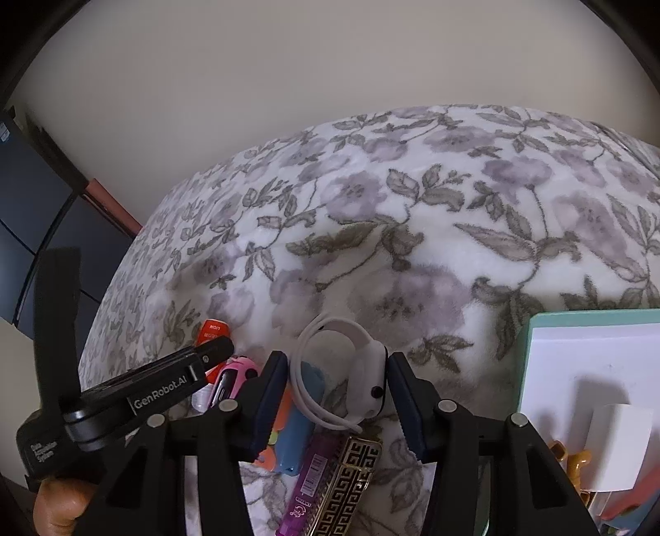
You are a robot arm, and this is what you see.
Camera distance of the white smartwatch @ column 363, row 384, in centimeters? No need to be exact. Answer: 11
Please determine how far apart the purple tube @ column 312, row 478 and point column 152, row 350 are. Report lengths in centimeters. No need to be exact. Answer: 26
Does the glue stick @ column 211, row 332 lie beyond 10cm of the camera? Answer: yes
